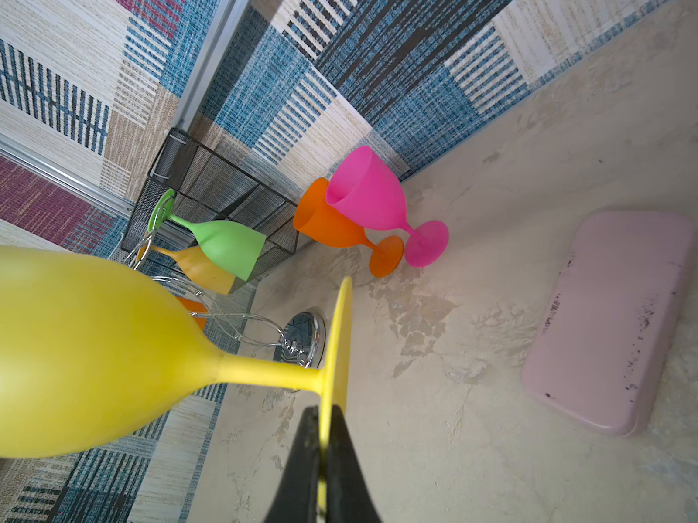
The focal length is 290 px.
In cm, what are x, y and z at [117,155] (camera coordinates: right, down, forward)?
(-54.3, -23.1, 63.6)

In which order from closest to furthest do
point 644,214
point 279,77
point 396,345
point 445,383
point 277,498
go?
point 277,498 < point 644,214 < point 445,383 < point 396,345 < point 279,77

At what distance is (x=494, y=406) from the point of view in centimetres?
30.1

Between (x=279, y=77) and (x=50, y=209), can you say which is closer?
(x=279, y=77)

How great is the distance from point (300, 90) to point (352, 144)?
134 millimetres

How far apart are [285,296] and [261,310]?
5.01 inches

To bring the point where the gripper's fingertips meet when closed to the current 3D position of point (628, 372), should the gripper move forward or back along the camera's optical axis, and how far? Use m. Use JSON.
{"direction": "forward", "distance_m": 0.134}

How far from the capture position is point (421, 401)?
14.05 inches

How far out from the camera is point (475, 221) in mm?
419

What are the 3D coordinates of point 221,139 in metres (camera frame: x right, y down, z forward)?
(-0.269, -0.239, 0.593)

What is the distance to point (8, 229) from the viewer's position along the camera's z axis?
0.60 metres

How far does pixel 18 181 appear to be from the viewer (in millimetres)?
633

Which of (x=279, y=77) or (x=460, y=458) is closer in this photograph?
(x=460, y=458)

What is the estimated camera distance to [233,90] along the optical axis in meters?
0.51

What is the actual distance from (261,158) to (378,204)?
1.226 ft

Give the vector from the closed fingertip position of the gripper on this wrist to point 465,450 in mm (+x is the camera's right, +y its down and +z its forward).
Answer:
(121, 123, 207)

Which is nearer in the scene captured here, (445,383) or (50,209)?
(445,383)

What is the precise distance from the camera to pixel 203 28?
1.414 feet

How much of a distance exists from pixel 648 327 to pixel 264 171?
627mm

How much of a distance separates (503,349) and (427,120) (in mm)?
376

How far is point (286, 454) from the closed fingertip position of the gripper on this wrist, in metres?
0.47

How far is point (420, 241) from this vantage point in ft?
1.52

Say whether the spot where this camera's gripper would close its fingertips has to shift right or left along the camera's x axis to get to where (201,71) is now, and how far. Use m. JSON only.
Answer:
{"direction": "left", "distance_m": 0.221}

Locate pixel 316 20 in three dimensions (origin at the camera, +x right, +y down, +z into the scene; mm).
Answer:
(-48, -329, 424)

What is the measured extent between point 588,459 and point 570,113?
1.162ft

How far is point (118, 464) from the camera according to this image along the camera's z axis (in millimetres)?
623

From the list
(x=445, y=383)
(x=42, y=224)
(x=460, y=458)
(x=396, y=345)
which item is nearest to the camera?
(x=460, y=458)
